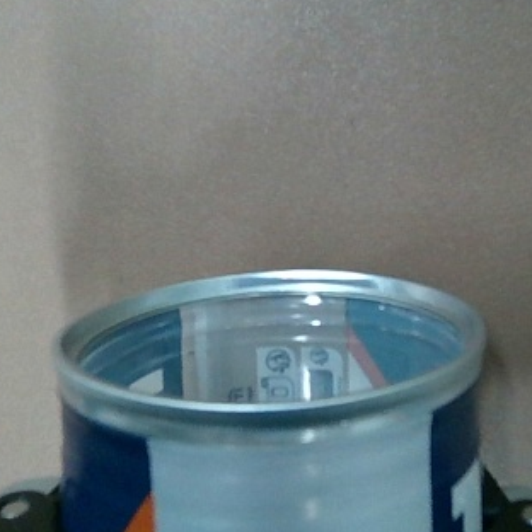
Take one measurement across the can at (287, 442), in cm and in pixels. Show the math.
Real size ≈ 6.1 cm
Edge pixels: (63, 442), (478, 442)
Apparent size = 478 - 63 = 415 px
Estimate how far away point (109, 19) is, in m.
0.151
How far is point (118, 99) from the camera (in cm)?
15.3
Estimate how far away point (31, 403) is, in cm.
16.6
